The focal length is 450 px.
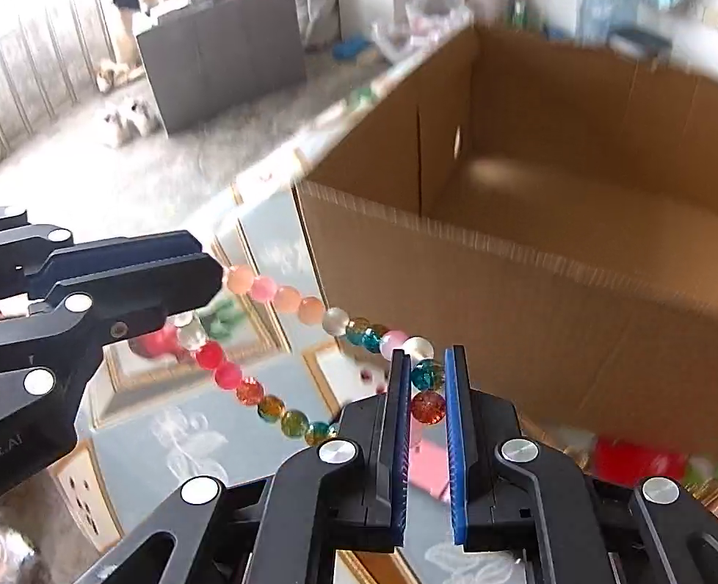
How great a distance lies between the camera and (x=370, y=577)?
0.173m

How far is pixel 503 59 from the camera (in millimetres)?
272

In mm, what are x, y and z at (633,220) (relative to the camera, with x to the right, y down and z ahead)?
(194, -49, 276)

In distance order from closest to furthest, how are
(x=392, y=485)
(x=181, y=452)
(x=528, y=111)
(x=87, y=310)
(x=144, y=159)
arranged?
(x=392, y=485) → (x=87, y=310) → (x=181, y=452) → (x=528, y=111) → (x=144, y=159)

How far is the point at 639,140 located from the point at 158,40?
4.560 ft

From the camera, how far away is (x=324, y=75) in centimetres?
168.4

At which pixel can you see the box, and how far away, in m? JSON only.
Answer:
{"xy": [570, 330], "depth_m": 0.148}

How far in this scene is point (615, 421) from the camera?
6.91 inches

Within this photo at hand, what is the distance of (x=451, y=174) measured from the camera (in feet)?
1.069

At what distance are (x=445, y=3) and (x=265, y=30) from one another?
0.811 m

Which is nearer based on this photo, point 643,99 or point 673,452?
point 673,452

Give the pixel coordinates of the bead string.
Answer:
(304, 303)

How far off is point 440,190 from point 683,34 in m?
1.868

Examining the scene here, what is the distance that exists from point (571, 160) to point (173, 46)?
4.401 ft

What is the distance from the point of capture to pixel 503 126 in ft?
1.001

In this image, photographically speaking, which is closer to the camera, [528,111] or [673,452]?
[673,452]

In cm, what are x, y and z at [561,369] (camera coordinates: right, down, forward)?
(8.0, 3.2, 16.6)

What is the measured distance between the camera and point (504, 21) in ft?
5.233

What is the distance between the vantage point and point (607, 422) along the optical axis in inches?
7.04
